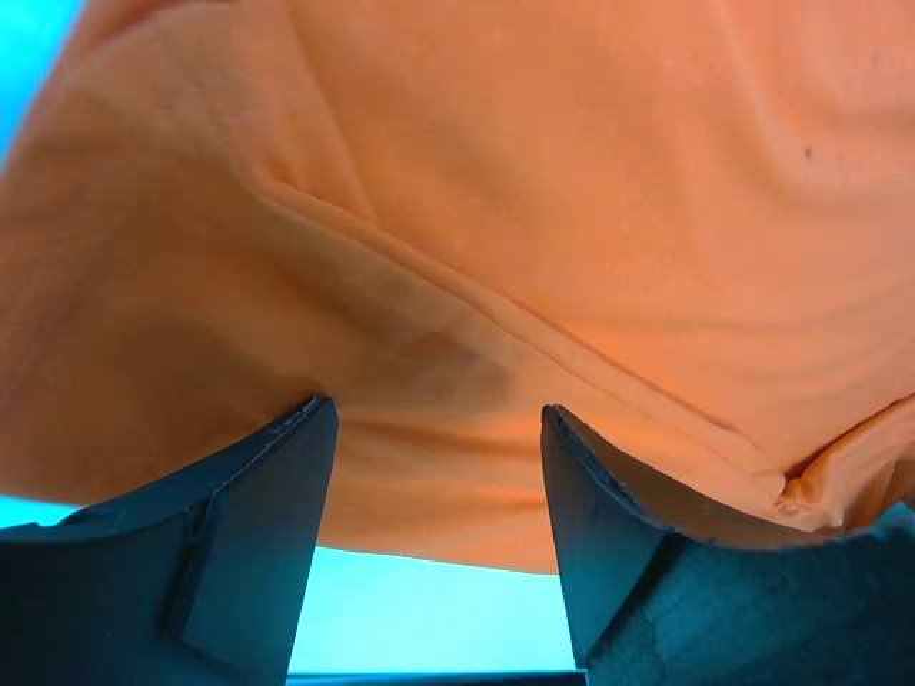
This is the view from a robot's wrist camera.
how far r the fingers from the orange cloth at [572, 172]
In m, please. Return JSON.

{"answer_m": 0.075}

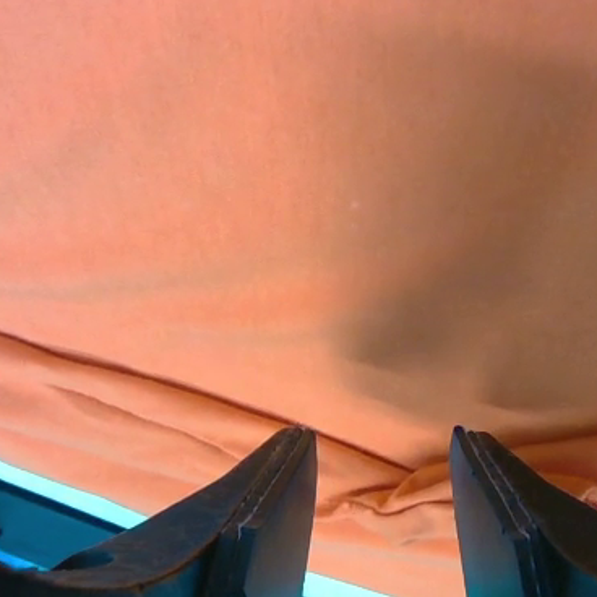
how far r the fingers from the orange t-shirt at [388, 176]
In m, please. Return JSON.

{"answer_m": 0.060}

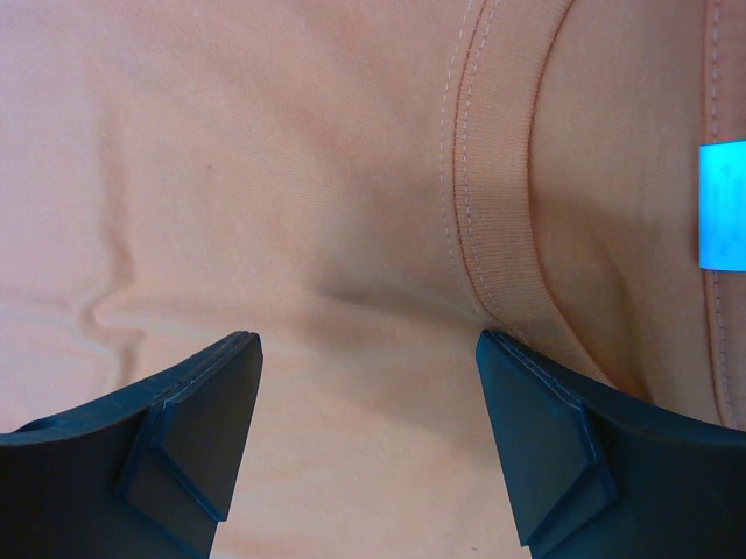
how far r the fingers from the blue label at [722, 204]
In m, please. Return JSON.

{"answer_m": 0.102}

